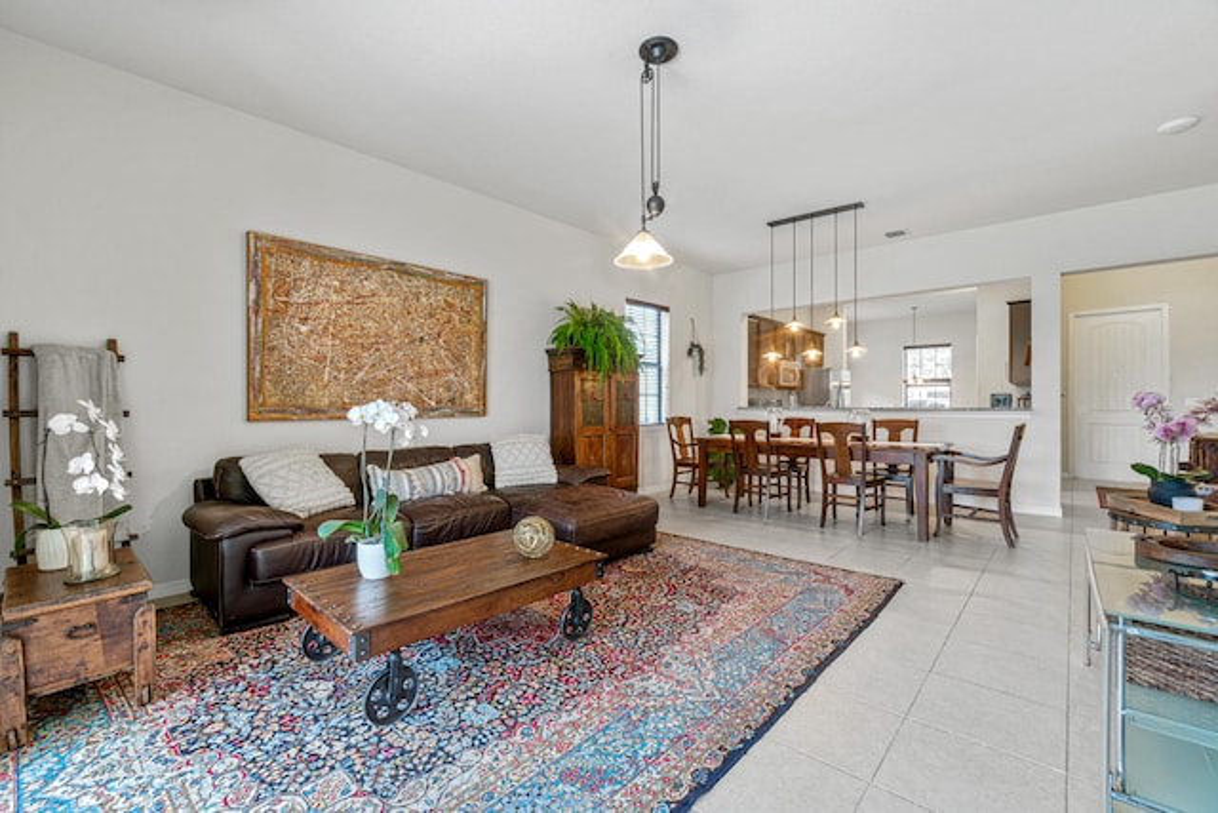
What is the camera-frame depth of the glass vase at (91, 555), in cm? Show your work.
Edge pixels: (91, 522), (91, 581)
Real size across the view ≈ 22.8 cm
Size in the image = 581 − 522 = 59 px
Focal length ≈ 530 px
Distance from the camera = focal length × real size / size in the image = 530 × 22.8 / 59 = 204.8 cm
